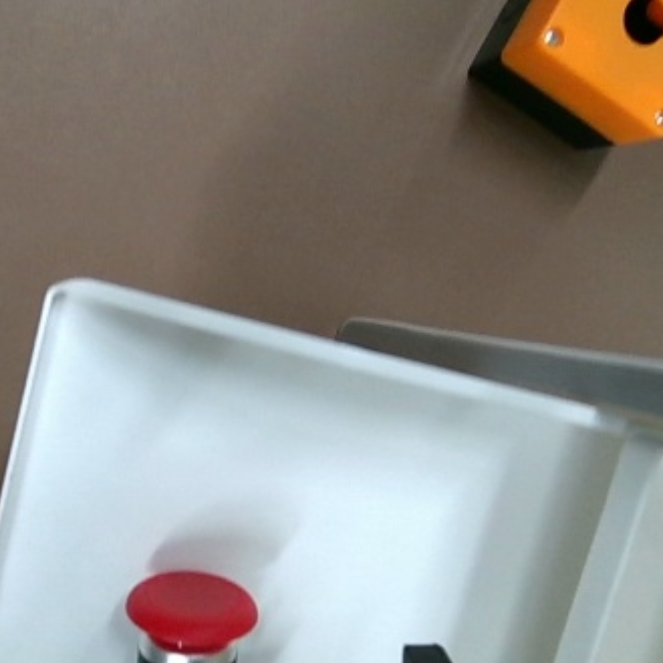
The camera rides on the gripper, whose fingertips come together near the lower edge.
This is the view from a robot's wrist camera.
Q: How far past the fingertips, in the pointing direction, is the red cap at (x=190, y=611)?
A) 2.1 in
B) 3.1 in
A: A) 2.1 in
